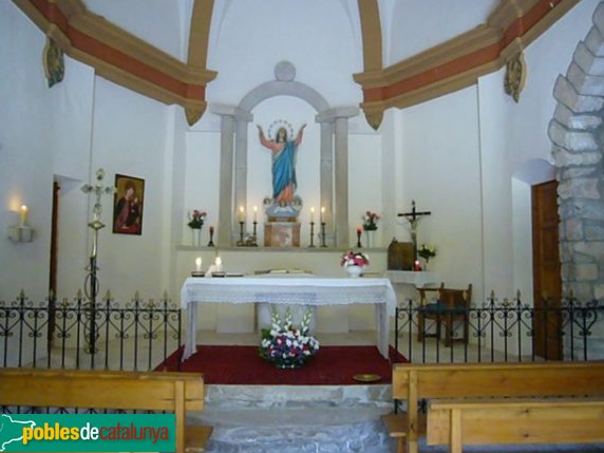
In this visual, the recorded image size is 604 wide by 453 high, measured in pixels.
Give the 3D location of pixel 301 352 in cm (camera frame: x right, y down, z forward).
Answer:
(-1, 143, 568)

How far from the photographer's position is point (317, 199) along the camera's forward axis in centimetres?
1026

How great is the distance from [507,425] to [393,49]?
8449mm

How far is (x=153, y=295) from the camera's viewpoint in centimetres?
891

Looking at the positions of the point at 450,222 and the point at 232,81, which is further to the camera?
the point at 232,81

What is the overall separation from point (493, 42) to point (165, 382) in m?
7.09

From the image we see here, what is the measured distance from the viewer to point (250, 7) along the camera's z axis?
10.2 metres

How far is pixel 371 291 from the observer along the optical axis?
6.00m

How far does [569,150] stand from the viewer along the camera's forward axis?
18.7ft

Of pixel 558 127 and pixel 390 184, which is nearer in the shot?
pixel 558 127

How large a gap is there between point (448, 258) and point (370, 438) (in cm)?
474

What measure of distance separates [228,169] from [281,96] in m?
1.96

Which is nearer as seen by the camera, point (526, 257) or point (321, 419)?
point (321, 419)

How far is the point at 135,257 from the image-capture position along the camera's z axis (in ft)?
28.1

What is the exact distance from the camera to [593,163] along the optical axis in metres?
5.60

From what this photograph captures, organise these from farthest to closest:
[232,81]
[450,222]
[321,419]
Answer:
[232,81], [450,222], [321,419]

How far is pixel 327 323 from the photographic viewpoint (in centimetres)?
823

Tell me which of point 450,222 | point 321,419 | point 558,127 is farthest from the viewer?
point 450,222

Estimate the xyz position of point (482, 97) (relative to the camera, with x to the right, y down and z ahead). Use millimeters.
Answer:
(2839, -2032, 7832)

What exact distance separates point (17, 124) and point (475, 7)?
7.01 meters

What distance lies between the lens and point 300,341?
571 centimetres

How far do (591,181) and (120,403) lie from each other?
17.3ft

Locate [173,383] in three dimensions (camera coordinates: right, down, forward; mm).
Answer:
(-835, 1024, 3234)
